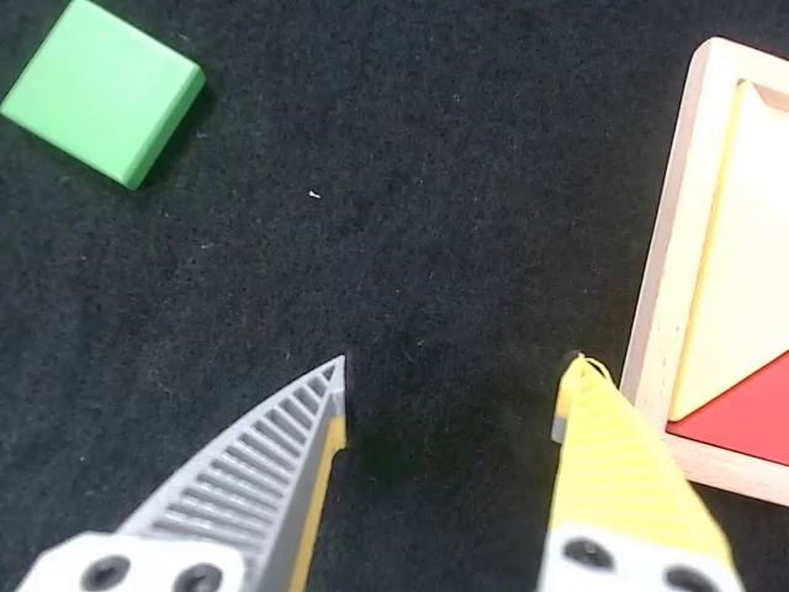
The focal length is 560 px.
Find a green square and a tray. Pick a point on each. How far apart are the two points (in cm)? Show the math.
Green square: pixel (105, 90), depth ≈ 14.1 cm
Tray: pixel (666, 310), depth ≈ 15.0 cm
Gap in the image plane ≈ 15.5 cm
Depth gap = 15.0 - 14.1 = 0.9 cm
Distance = √(gap in the image plane² + depth gap²) = √(15.5² + 0.9²) = 15.5 cm
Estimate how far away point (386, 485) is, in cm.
14.4
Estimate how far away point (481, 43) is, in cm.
16.0
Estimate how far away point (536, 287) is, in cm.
15.3
